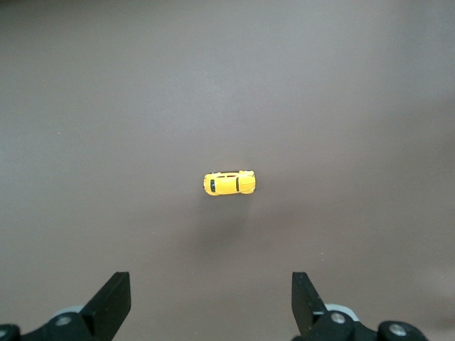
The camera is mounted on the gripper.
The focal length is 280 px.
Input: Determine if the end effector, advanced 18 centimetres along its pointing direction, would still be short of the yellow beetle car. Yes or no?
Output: Yes
